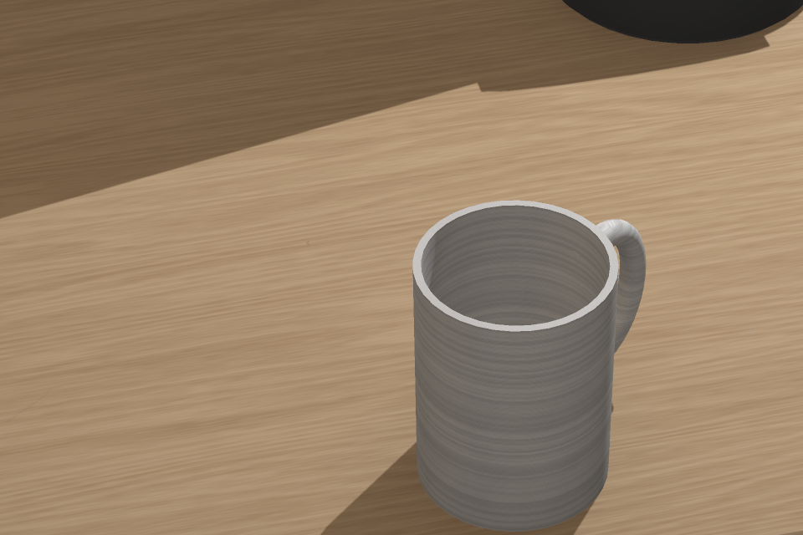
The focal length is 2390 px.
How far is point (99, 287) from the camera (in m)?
0.994
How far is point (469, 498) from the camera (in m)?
0.877
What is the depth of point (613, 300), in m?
0.842
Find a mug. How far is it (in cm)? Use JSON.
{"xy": [519, 384], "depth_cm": 83.5}
